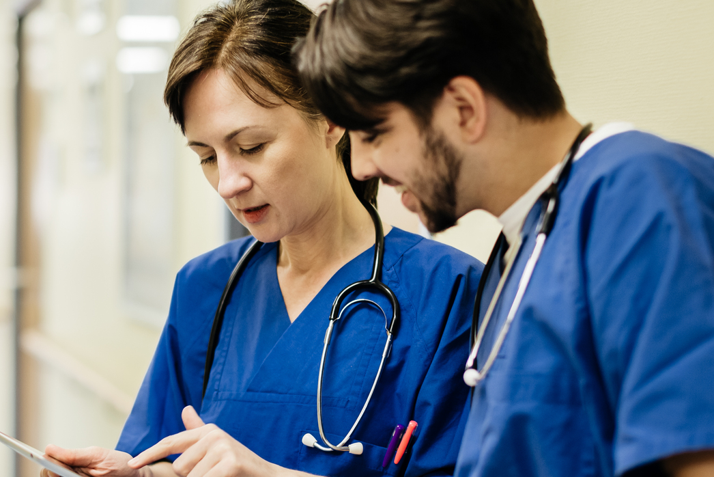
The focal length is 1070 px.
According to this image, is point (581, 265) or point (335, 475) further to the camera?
point (335, 475)

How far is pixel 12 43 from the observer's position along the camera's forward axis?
18.2ft

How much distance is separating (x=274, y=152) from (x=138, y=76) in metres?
1.96

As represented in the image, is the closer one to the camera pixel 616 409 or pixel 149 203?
pixel 616 409

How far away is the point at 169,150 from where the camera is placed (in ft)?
9.57

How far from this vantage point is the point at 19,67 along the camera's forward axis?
5498 millimetres

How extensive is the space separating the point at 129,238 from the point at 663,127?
2274mm

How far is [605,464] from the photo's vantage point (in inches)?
34.8

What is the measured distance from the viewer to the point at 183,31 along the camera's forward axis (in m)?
2.83

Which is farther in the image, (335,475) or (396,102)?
(335,475)

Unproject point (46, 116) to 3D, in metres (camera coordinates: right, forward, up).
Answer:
(-1.38, 4.72, 0.55)

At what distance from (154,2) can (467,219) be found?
1751 millimetres

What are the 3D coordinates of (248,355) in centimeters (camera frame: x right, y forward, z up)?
(-14, 136, -15)

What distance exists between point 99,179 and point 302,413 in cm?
264

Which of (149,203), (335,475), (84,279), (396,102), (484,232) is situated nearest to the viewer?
(396,102)

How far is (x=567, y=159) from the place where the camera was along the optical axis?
972 millimetres

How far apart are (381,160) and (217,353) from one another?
50 cm

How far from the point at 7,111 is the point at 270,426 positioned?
4739 millimetres

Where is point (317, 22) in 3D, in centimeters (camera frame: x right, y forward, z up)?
(-4, 102, 20)

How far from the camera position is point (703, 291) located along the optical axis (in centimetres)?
81

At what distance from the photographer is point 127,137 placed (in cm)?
328

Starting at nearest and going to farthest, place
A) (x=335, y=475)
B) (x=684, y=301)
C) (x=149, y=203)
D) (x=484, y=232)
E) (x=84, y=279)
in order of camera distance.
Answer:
1. (x=684, y=301)
2. (x=335, y=475)
3. (x=484, y=232)
4. (x=149, y=203)
5. (x=84, y=279)

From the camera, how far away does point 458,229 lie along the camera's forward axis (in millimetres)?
1623
